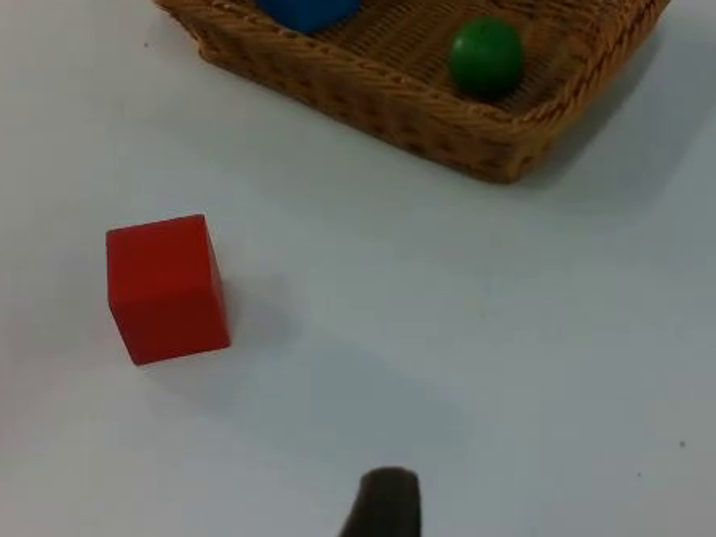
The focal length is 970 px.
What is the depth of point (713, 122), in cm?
57.2
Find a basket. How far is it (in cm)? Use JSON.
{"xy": [354, 87], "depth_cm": 52.6}
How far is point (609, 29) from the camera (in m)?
0.549
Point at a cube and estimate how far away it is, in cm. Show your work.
Position in the image: (167, 290)
Endpoints: (151, 222), (176, 357)
Apparent size = sqrt((176 - 151)^2 + (357 - 222)^2) = 137 px
Actual size ≈ 6.6 cm
Distance from the camera = focal length * actual size / apparent size = 970 * 6.6 / 137 = 46.7 cm
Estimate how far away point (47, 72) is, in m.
0.630
